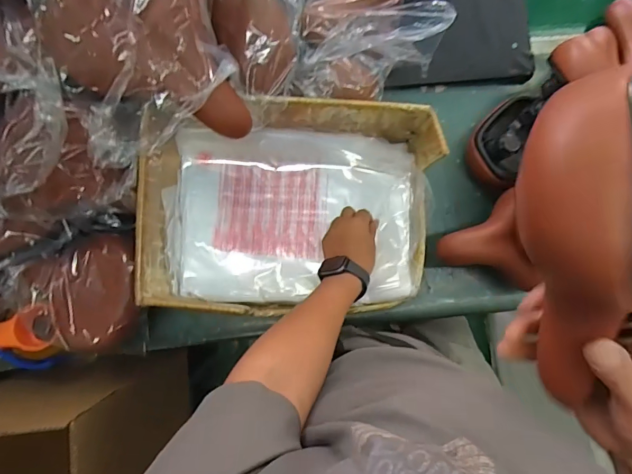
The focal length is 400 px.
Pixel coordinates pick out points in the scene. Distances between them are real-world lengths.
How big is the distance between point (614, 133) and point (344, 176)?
538mm

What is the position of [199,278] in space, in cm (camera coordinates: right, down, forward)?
(-19.5, 7.0, 68.1)

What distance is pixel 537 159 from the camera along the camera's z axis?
0.229 metres

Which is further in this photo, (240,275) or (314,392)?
(240,275)

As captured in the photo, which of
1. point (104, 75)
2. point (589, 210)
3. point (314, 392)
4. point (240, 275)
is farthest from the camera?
point (240, 275)

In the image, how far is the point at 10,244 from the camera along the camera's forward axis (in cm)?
60.5

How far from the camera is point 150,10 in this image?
436mm

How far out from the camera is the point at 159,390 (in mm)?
729

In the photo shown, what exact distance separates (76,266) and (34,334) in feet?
0.521

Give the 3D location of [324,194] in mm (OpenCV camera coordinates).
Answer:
(16, -76, 721)

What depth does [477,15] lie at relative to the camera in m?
0.800

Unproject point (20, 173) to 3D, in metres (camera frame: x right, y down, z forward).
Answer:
(-0.359, -0.077, 0.496)

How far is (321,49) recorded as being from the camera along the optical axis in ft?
1.816

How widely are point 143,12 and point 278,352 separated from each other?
0.390 m

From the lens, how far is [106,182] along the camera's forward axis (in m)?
0.552

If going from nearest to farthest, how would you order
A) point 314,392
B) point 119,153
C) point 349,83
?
point 314,392, point 119,153, point 349,83

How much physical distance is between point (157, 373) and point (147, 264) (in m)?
0.273

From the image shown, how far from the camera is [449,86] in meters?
0.805

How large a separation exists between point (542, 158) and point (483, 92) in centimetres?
66.3

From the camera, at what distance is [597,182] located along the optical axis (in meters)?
0.207

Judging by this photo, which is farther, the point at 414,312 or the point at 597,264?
the point at 414,312

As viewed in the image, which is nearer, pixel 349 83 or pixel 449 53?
pixel 349 83

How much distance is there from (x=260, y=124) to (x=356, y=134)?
6.79 inches
